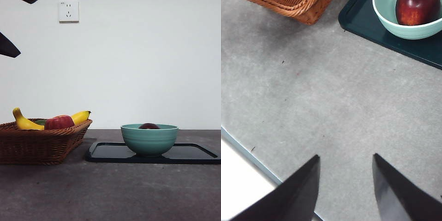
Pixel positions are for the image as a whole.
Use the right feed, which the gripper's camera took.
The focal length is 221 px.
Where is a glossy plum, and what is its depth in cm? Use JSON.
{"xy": [417, 7], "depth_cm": 29.2}
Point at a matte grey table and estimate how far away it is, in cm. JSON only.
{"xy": [332, 114], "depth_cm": 33.0}
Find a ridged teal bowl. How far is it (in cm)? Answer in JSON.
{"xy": [415, 31], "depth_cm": 28.3}
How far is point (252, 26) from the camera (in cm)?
45.5
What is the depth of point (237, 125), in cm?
37.4
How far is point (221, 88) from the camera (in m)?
0.417
